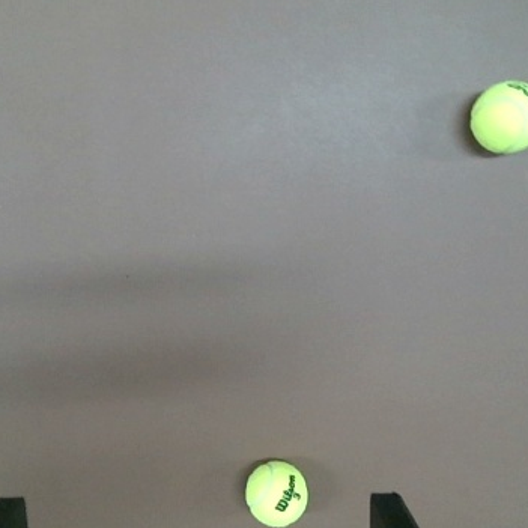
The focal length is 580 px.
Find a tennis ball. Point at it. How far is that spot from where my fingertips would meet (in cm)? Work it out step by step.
Where the fingertips would meet: pixel (200, 503), depth ≈ 16.4 cm
Tennis ball: pixel (510, 115), depth ≈ 53.2 cm
Forward = object depth - fingertip depth = 53.2 - 16.4 = 36.8 cm
Right of the fingertips ≈ 26.1 cm
Down from the fingertips ≈ -22.2 cm
Straight-line distance = sqrt(forward^2 + right^2 + down^2) = sqrt(36.8^2 + 26.1^2 + (-22.2)^2) = 50.3 cm
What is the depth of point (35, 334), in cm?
64.8
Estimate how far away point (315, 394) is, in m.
0.652
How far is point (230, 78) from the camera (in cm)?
58.7
